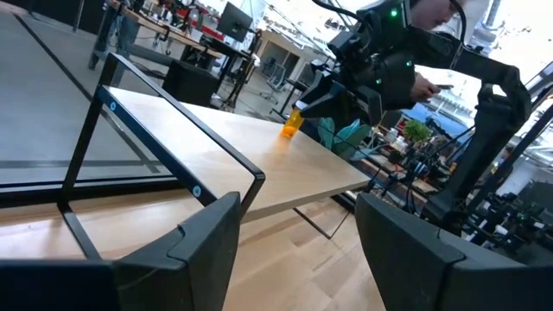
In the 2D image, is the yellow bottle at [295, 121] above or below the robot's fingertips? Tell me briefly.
In the 2D image, the yellow bottle at [295, 121] is above the robot's fingertips.

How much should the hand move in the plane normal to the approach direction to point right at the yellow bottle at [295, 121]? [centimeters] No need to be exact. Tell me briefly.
You'd move 2 cm right and 5 cm down.

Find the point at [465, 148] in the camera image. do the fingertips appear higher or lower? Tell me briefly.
The fingertips are lower in the camera image.

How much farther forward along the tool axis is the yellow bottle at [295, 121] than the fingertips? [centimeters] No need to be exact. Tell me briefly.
About 37 cm.

